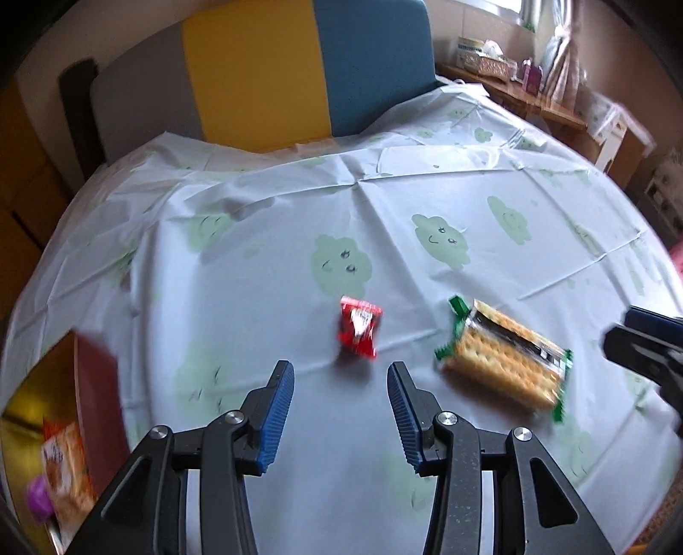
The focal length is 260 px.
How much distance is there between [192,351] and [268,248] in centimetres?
10.1

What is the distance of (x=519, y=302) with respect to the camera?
0.175 meters

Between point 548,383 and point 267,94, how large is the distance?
0.816 m

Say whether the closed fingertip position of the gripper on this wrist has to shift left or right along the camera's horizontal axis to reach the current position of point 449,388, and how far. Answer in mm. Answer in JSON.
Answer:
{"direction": "right", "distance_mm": 69}

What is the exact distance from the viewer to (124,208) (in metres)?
0.285

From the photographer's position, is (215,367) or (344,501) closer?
(344,501)

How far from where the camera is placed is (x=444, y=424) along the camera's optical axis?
72mm

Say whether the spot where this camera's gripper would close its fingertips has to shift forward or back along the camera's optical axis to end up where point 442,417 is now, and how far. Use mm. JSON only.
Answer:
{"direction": "back", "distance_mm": 55}

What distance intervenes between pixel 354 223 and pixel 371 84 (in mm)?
667

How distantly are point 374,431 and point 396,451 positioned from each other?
18 millimetres

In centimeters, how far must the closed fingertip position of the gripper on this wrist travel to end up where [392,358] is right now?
4.4

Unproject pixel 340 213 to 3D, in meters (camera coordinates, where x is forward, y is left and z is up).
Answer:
(0.226, -0.002, 0.076)

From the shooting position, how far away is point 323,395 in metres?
0.148

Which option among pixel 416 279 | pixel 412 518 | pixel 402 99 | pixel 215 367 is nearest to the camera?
pixel 412 518

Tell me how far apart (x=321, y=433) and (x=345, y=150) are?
0.664 metres

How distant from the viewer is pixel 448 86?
21.44 inches

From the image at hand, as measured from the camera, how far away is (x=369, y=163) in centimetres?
26.6

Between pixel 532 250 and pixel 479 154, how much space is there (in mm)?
178

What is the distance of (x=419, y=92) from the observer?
0.604m

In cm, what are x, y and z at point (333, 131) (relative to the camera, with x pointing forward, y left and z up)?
(67.2, 1.7, 49.8)

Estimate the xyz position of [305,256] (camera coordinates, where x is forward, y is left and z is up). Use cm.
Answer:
(20.2, 2.6, 3.2)

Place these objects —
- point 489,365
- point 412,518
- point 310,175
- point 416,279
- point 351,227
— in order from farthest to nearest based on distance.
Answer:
point 310,175, point 351,227, point 416,279, point 489,365, point 412,518

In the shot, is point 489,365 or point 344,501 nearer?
point 344,501

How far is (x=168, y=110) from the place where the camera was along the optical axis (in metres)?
0.483

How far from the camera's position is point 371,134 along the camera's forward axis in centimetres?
65.4

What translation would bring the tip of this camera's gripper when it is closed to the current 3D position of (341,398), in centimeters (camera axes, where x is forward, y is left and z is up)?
(1.6, -0.2, -2.4)

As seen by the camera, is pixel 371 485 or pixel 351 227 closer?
pixel 371 485
